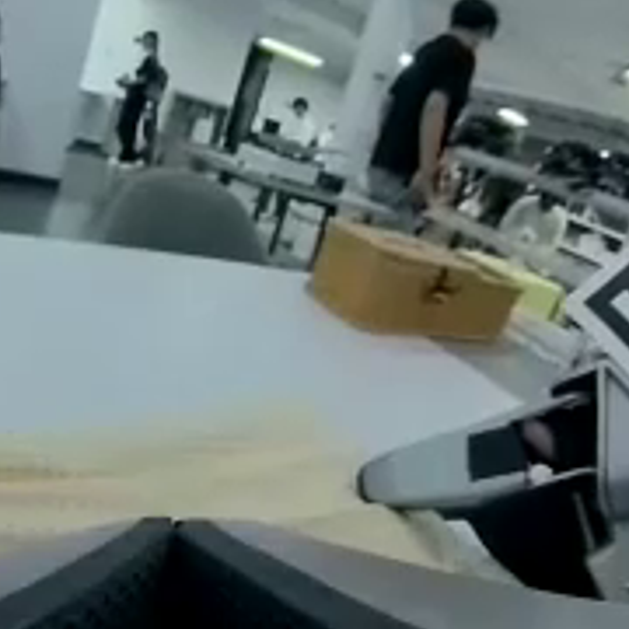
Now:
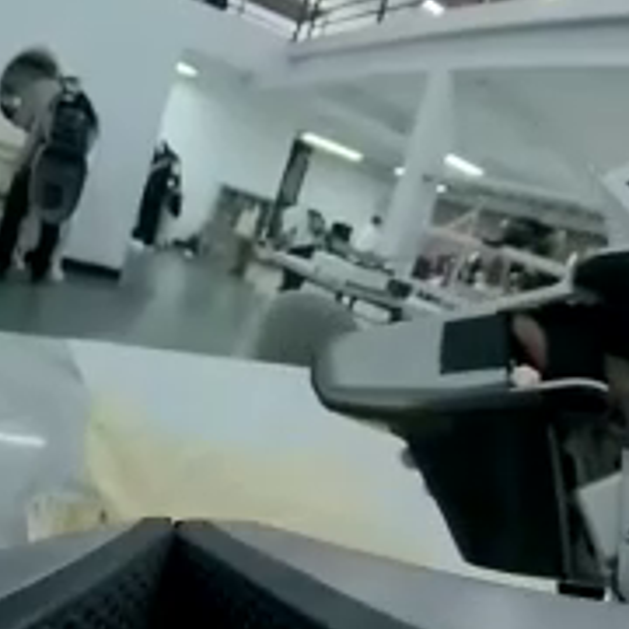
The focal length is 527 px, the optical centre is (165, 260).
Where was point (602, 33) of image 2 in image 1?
out of view
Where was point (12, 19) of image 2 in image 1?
out of view
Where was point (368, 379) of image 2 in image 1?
moved
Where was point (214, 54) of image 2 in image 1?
out of view
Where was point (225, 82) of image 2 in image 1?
out of view
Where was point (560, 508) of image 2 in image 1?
moved
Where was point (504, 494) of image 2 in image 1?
moved
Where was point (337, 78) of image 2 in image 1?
out of view
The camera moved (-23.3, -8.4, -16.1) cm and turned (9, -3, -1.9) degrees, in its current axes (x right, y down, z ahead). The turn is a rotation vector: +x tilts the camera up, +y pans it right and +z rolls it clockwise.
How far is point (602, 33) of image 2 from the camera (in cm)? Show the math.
Match in image 1: out of view, so can't triangulate
Depth by eye ≈ 249.8 cm
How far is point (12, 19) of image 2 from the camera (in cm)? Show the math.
Match in image 1: out of view, so can't triangulate
Depth by eye ≈ 349.7 cm
